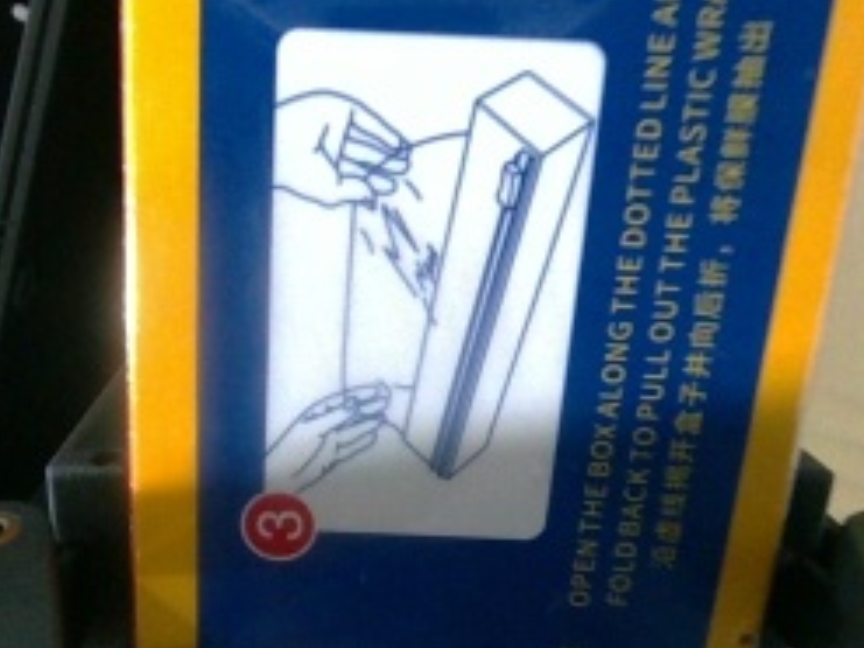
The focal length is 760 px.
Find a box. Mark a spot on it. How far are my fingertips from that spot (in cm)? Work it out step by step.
Where the fingertips would meet: at (383, 418), depth ≈ 11.2 cm
Box: at (491, 362), depth ≈ 6.5 cm
Ahead = object depth − fingertip depth = 6.5 − 11.2 = -4.7 cm
Right of the fingertips ≈ 0.6 cm
Down from the fingertips ≈ -0.8 cm
Distance = √(ahead² + right² + down²) = √((-4.7)² + 0.6² + (-0.8)²) = 4.8 cm
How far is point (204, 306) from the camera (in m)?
0.065
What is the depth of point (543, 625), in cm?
7.4
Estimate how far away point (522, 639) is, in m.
0.074
